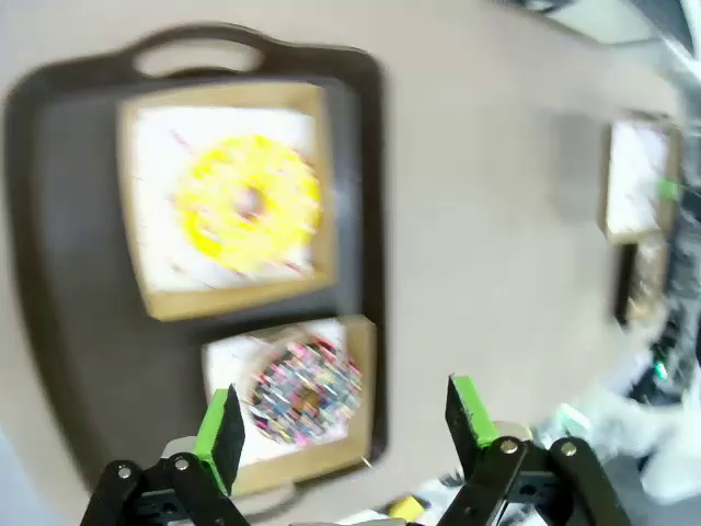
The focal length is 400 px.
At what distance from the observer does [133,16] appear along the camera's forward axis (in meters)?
0.217

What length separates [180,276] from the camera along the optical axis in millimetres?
262

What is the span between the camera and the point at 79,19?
199mm

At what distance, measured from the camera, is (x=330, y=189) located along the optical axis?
1.024 feet

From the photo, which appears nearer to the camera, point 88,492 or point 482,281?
point 88,492

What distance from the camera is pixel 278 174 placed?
25.6 centimetres

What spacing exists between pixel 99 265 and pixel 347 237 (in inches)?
7.78

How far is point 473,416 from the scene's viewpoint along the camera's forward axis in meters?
0.111

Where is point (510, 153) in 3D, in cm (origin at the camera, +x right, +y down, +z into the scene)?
(17.5, -12.4, 39.4)

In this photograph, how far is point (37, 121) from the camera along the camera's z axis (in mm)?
203

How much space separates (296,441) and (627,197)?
0.433 metres

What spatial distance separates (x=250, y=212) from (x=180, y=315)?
0.084 metres

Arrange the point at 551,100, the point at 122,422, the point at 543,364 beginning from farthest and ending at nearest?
the point at 543,364 → the point at 551,100 → the point at 122,422

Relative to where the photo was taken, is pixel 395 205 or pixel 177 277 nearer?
pixel 177 277

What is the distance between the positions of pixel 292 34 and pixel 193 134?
4.48 inches

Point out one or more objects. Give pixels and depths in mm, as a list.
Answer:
- sprinkled donut (307, 389): 296 mm
- yellow donut (249, 205): 252 mm

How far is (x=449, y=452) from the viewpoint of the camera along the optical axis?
45.8cm

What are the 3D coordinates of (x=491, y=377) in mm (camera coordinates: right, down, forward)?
(176, 136, 459)
